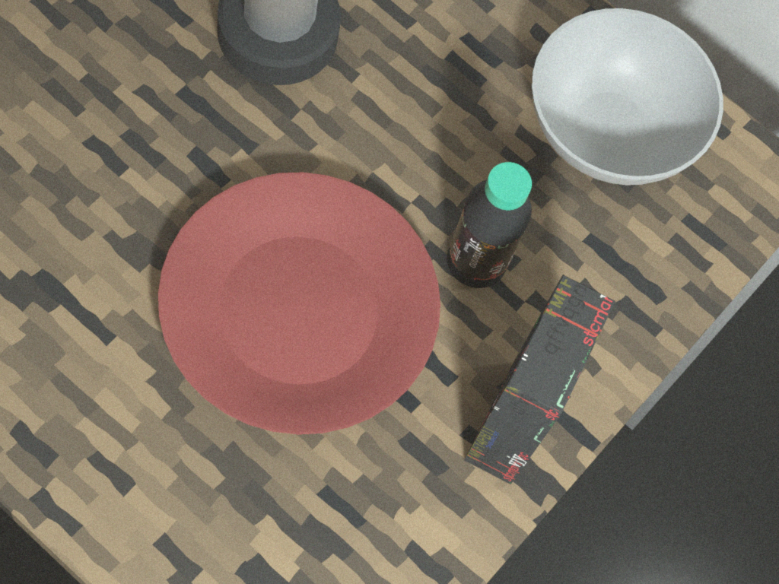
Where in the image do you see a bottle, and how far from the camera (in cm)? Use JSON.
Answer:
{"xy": [491, 226], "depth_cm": 107.3}

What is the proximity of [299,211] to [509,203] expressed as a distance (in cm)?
18.6

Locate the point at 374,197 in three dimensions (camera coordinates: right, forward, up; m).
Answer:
(-0.011, 1.156, 0.071)

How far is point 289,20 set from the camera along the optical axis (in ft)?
3.799

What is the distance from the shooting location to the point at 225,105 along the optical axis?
119.8 cm

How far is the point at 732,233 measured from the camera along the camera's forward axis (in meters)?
1.207

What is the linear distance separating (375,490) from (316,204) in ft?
0.722

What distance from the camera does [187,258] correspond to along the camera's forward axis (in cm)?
112.7

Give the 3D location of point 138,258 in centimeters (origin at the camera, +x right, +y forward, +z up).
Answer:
(-18.5, 114.2, 2.4)

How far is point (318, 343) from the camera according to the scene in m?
1.129

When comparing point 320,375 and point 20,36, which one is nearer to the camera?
point 320,375

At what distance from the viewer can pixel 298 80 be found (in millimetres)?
1205

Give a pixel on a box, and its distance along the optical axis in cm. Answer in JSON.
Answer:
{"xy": [540, 379], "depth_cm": 96.1}

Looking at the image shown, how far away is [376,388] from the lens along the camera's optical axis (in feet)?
3.634

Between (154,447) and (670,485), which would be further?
(670,485)

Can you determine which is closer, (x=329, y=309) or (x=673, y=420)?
(x=329, y=309)

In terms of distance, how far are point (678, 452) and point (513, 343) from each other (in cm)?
101.2

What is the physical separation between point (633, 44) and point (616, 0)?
0.789 ft

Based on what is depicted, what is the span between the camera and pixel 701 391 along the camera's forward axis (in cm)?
213.9
